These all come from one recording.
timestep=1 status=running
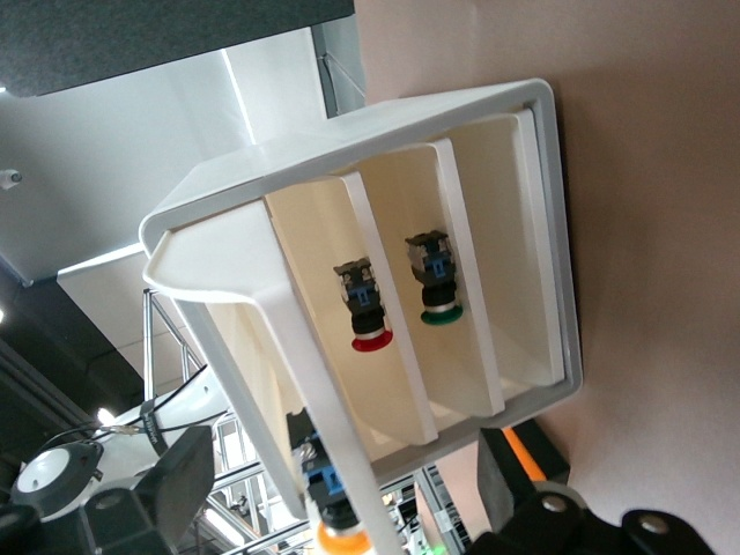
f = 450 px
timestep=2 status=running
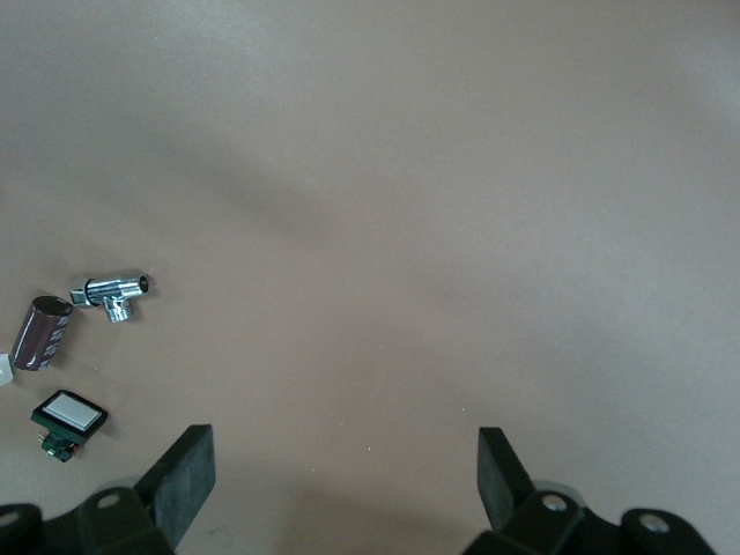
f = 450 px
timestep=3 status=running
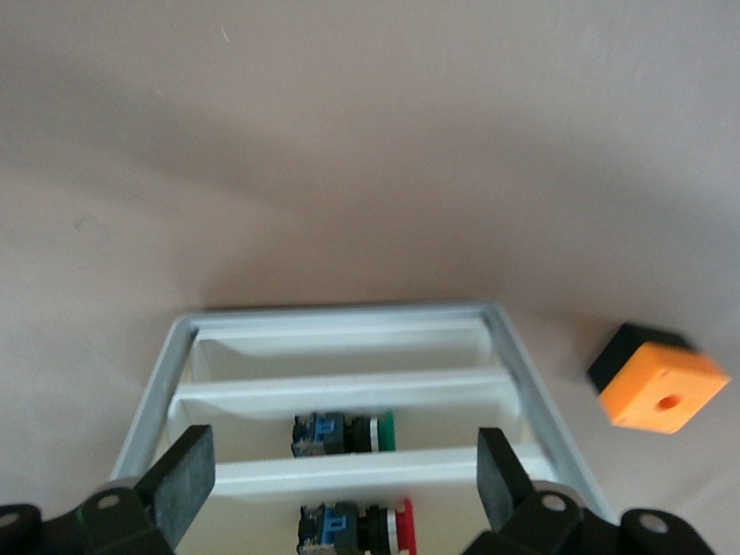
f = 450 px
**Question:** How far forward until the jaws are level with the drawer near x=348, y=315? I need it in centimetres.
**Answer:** approx. 22.8 centimetres

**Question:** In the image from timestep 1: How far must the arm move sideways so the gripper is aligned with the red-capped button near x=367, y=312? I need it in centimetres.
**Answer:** right: 0.4 centimetres

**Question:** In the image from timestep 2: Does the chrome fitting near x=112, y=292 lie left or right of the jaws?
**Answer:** left

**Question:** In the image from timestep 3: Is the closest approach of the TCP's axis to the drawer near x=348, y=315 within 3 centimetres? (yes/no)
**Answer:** yes

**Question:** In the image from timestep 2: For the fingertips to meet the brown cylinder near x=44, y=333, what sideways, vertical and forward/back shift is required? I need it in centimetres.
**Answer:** left: 26.8 centimetres, up: 0.0 centimetres and forward: 21.1 centimetres

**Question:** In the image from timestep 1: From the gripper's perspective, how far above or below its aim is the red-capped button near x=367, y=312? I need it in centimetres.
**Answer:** up: 1.6 centimetres

